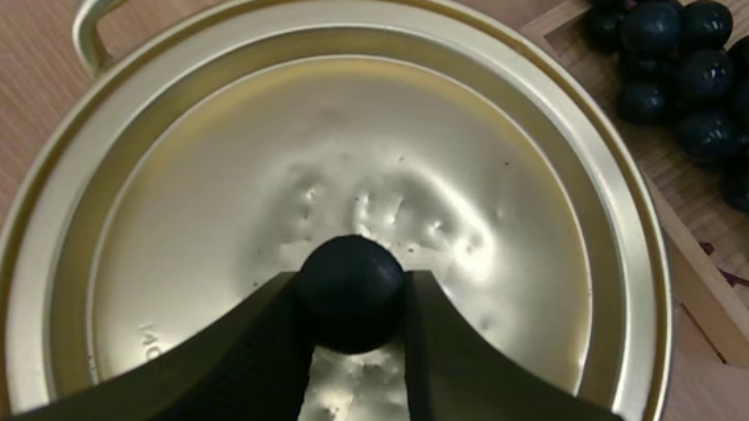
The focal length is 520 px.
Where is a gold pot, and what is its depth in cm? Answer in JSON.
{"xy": [294, 116], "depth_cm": 14.2}
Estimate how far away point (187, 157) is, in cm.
13.9
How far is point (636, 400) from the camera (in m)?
0.135
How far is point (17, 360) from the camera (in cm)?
12.2
